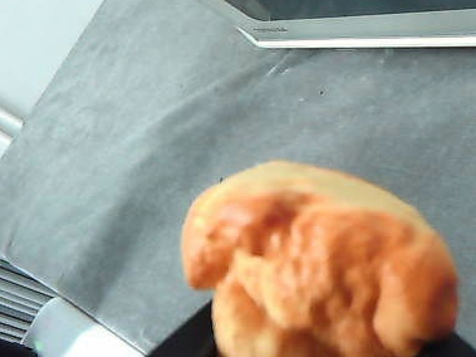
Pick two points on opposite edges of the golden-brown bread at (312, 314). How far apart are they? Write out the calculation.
Actual span ≈ 3.8 cm
Opposite edges: (212, 314), (456, 314)
Span in pixels = 456 − 212 = 244 px
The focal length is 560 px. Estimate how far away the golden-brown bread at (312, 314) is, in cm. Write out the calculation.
Distance = focal length × actual span ÷ span in pixels = 560 × 3.8 ÷ 244 = 8.7 cm
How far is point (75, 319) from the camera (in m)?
0.535
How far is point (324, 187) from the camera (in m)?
0.096
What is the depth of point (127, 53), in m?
0.758
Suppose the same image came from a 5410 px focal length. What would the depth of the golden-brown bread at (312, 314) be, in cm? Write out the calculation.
Distance = focal length × actual span ÷ span in pixels = 5410 × 3.8 ÷ 244 = 84.3 cm
